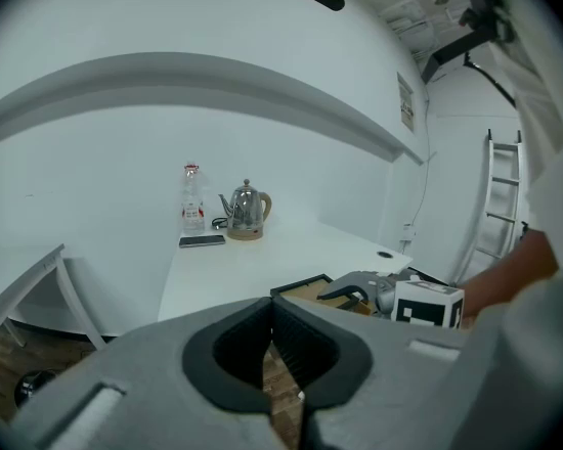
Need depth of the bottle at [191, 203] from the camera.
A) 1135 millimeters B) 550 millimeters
B
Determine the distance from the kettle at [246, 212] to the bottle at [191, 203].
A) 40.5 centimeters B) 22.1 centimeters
B
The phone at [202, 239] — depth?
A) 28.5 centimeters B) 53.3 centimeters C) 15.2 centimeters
B
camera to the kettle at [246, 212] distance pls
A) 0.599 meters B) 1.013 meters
A
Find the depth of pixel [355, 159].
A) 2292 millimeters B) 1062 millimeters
B
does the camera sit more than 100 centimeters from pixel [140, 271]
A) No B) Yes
A
